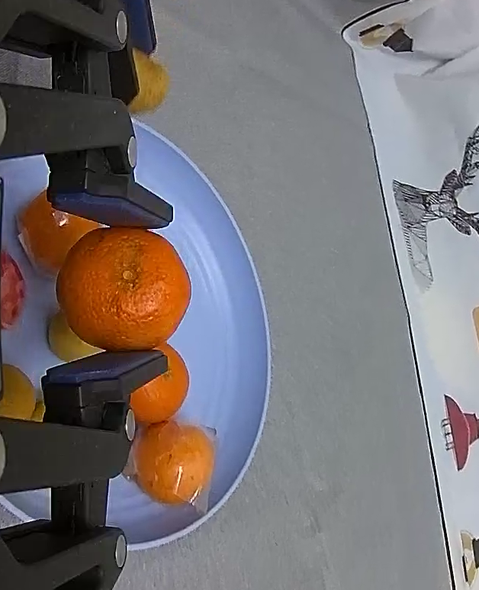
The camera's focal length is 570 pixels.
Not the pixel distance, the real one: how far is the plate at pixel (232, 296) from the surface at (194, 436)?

Approx. 98 mm

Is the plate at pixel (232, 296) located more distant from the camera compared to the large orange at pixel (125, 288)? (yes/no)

Yes

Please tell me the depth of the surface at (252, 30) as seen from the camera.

Approx. 443 mm

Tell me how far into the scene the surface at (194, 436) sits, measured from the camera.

Approx. 248 mm

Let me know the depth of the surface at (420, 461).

Approx. 490 mm

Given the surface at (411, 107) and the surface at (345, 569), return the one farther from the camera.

The surface at (411, 107)

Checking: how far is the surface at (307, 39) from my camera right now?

Approx. 522 mm

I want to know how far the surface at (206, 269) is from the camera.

Approx. 320 mm

